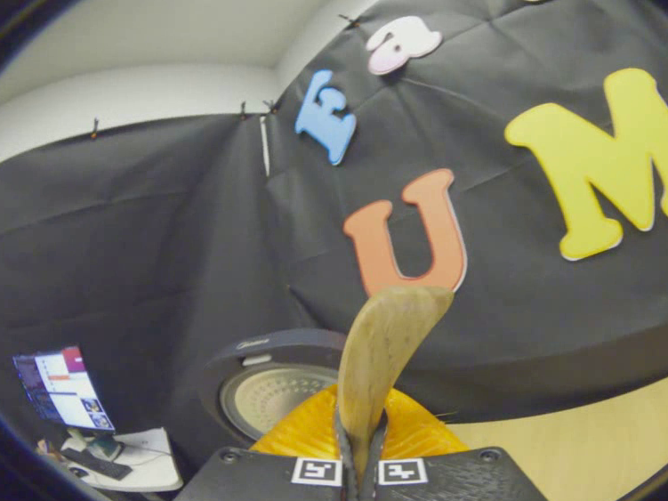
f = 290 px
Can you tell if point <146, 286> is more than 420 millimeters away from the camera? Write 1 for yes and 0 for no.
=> 1
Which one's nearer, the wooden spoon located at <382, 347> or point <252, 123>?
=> The wooden spoon located at <382, 347>
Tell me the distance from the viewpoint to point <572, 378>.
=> 366 millimeters
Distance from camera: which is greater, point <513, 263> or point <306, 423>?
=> Point <513, 263>
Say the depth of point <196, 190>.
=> 967 millimeters
